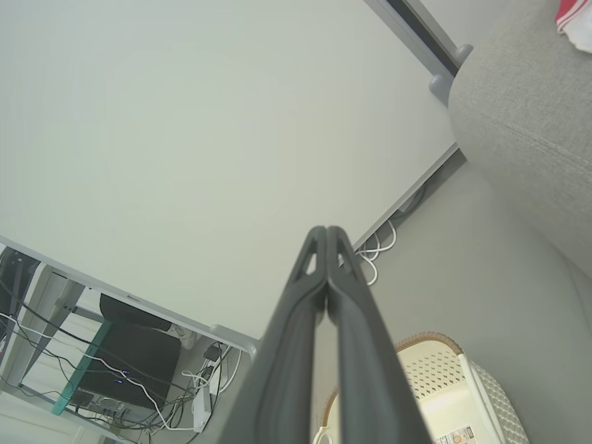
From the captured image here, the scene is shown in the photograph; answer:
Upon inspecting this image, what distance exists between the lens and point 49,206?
31.16 inches

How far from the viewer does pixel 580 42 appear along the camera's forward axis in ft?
0.622

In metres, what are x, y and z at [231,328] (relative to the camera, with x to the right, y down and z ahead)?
(-0.214, 0.358, 1.038)

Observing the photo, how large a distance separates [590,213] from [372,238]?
76.8 cm

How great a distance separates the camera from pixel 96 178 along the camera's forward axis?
2.472ft

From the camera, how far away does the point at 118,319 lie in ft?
5.792

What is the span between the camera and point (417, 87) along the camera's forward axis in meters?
0.651

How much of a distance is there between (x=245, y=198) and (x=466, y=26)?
0.632 meters

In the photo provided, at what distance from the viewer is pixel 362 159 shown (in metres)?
0.735

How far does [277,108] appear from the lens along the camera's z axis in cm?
67.4

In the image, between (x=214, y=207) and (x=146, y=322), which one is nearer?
(x=214, y=207)

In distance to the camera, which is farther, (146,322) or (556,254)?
(146,322)

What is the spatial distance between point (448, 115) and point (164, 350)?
227.8cm

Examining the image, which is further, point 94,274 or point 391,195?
point 94,274

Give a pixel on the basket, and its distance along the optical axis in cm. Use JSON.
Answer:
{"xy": [449, 394], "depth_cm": 49.2}

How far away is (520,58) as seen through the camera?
0.262 meters

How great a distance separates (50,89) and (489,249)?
962 millimetres

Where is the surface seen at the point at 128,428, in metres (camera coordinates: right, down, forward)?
(-1.020, 1.262, 1.904)
